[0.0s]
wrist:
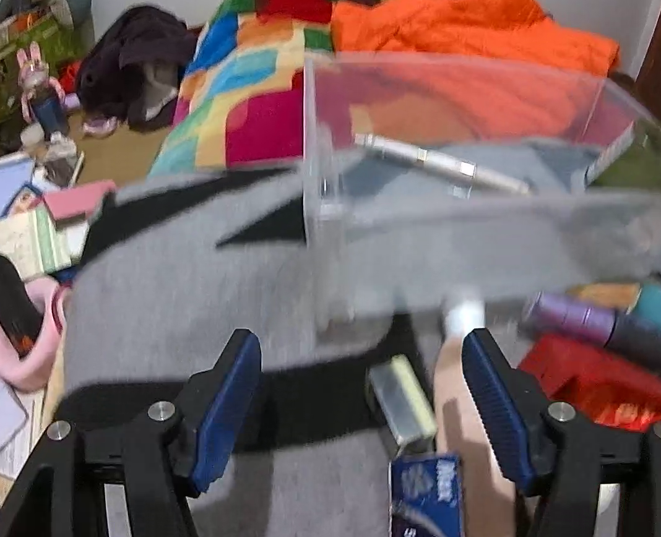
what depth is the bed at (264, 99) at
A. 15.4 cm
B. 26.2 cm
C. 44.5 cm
C
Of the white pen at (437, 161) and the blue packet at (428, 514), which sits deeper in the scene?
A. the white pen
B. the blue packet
A
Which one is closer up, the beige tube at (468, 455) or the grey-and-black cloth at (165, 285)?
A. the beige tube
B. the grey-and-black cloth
A
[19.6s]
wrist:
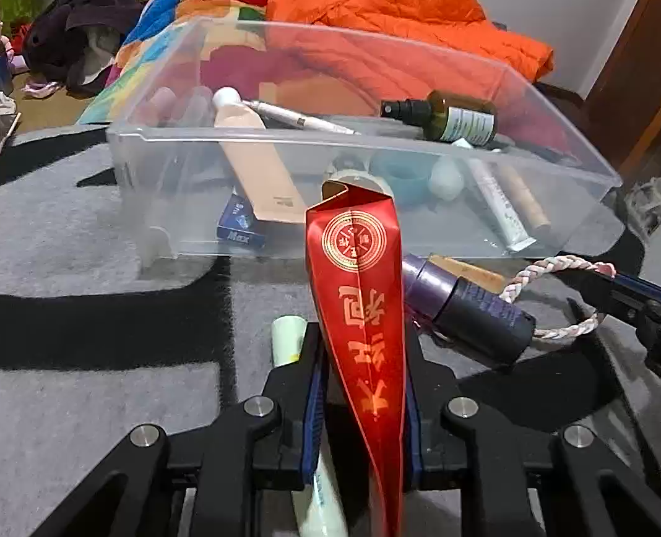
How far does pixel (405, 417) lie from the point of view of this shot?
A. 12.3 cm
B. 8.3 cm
B
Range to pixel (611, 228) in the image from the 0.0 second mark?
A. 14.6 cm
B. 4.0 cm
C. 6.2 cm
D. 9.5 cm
A
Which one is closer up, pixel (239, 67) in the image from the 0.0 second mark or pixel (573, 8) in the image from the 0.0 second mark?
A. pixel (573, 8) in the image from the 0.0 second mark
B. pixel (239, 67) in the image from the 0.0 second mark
B
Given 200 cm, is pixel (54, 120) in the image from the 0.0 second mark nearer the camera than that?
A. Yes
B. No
A
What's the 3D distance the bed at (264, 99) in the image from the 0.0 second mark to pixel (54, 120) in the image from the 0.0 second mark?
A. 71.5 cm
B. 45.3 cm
A
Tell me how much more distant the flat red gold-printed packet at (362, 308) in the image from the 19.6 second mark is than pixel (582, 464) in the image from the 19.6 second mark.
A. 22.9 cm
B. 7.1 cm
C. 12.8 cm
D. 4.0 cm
D
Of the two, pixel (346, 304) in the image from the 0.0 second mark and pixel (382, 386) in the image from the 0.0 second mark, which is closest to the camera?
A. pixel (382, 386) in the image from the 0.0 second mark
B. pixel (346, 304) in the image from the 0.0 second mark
A
